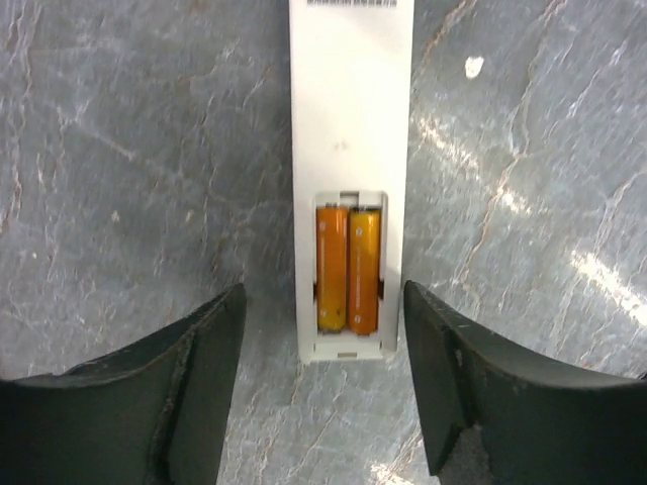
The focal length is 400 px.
**What is the depth value of the point at 576,157?**
14.6 centimeters

**What is the depth value of the point at 297,86?**
11.4 centimeters

**What is the depth value of the point at 288,218?**
14.5 centimeters

**What is the depth value of the point at 27,221?**
13.9 centimeters

